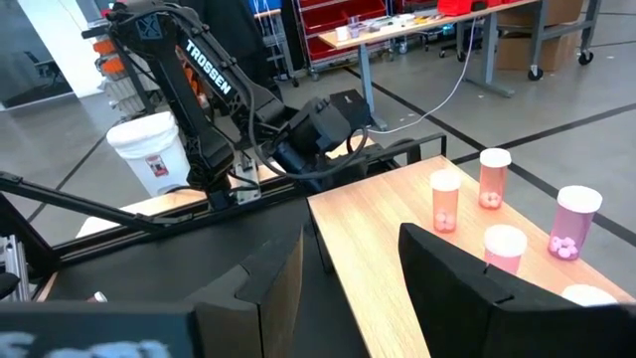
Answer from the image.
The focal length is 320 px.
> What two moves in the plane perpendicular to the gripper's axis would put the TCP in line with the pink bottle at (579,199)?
Right: 0.190m, then down: 0.044m.
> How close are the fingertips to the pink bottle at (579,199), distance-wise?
0.235m.
